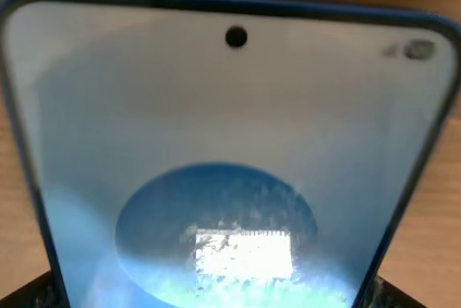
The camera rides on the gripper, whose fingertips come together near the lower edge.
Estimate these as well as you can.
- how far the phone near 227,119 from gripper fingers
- Around 4.8 centimetres to the phone near 227,119.
